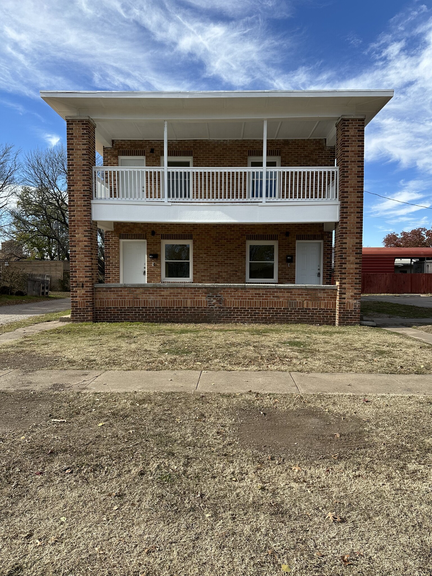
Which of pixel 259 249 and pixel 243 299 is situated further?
pixel 259 249

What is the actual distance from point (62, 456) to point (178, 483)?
1.02m

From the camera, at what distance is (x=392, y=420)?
11.8 feet

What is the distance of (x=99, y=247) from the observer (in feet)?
94.5

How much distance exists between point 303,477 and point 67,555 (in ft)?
5.23

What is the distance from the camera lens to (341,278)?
9.71 metres

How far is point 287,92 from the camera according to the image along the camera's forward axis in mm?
9086

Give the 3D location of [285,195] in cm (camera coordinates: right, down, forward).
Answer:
(202, -271, 1058)

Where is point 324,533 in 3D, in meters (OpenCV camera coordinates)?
(0.62, 1.40, 2.06)

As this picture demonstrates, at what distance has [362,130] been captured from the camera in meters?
9.60

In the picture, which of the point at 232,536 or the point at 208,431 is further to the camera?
the point at 208,431

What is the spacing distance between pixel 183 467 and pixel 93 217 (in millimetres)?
8578

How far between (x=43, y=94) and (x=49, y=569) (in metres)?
10.3

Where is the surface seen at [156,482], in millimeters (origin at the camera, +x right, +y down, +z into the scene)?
(-417, 1368, 2553)

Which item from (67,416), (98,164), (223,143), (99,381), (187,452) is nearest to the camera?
(187,452)

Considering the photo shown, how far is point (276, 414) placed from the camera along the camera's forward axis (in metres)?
3.76

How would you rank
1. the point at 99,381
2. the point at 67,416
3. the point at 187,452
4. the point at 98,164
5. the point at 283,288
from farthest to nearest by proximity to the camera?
the point at 98,164
the point at 283,288
the point at 99,381
the point at 67,416
the point at 187,452

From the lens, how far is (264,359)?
5.96m

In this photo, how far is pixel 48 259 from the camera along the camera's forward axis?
103 feet

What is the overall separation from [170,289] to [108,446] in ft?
23.2

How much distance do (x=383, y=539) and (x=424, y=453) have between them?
1.23m

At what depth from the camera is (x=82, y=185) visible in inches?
388

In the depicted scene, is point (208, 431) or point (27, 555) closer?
point (27, 555)
